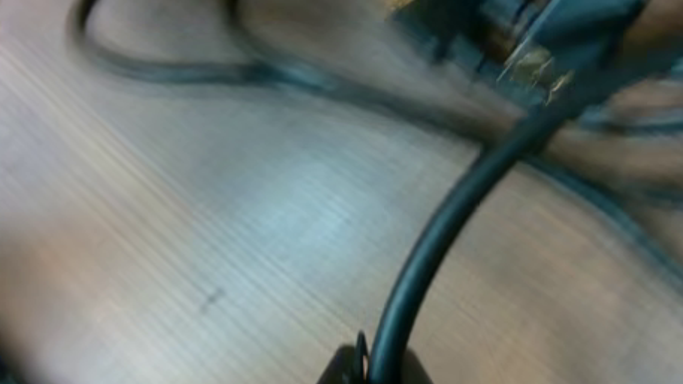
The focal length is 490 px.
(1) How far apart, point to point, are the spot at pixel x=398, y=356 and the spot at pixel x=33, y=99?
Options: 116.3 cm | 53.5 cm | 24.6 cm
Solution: 24.6 cm
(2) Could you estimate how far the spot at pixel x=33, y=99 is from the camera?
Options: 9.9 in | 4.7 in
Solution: 9.9 in
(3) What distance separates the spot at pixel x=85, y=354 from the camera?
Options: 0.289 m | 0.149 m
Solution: 0.289 m
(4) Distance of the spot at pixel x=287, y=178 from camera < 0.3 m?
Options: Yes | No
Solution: Yes
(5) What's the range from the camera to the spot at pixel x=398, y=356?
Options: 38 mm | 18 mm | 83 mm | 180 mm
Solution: 83 mm
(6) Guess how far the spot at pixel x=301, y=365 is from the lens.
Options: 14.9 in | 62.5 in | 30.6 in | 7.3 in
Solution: 7.3 in
